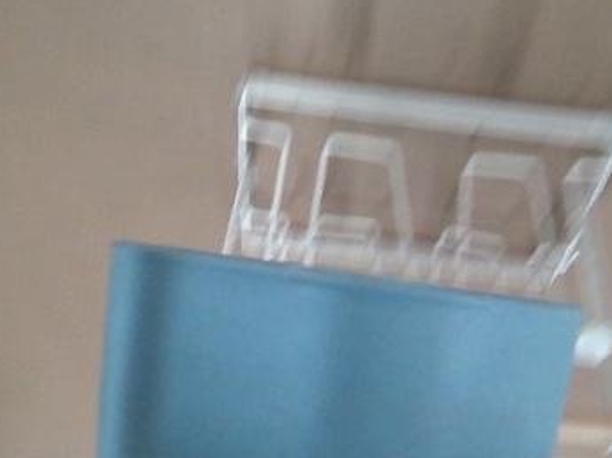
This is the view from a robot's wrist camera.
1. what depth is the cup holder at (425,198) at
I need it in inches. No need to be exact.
It's 18 in away.
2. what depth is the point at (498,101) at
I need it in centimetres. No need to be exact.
The point at (498,101) sits about 41 cm away.
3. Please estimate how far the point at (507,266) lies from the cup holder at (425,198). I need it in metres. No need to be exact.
They're about 0.09 m apart.
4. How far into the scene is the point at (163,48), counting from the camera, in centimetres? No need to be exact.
It's 41 cm away.
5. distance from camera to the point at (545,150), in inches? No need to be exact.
Roughly 17 in from the viewpoint.
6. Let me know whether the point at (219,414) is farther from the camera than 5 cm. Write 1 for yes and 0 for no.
1
